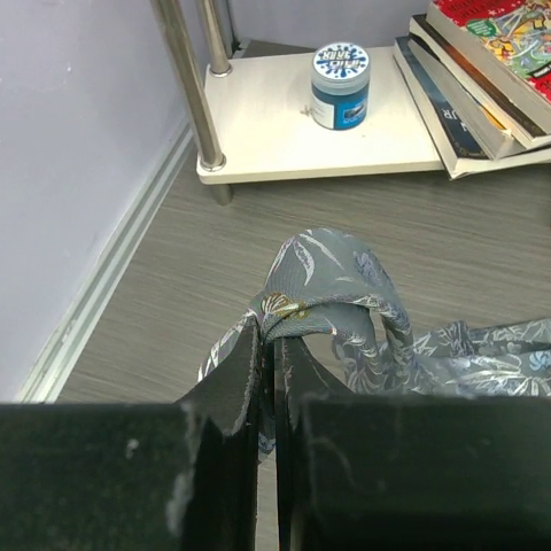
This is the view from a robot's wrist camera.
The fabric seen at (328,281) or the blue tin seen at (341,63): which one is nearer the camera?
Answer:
the fabric
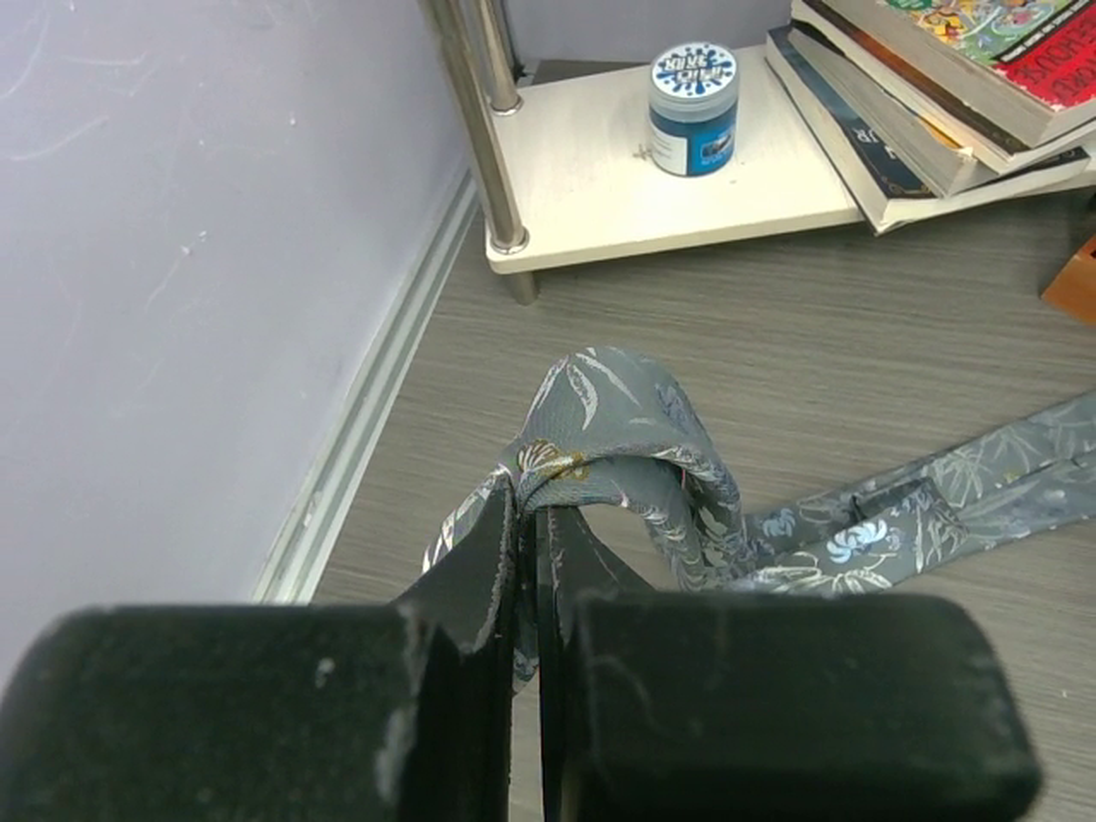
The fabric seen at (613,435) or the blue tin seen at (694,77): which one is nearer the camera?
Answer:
the fabric
